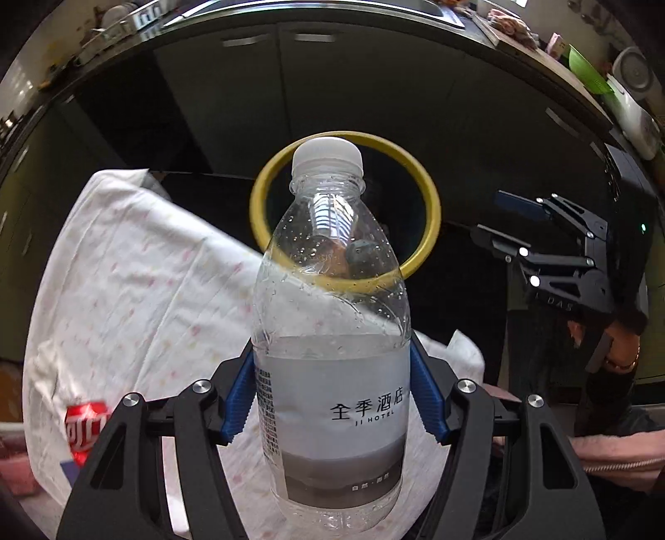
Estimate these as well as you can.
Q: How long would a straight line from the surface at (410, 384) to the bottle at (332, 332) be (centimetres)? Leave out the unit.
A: 5
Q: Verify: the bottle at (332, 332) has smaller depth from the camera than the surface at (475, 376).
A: yes
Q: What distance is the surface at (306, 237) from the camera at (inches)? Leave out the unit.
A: 4
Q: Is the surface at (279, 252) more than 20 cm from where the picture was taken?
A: no
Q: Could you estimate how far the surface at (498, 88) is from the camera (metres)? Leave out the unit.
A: 0.36
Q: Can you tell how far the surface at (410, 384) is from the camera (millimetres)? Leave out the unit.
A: 97
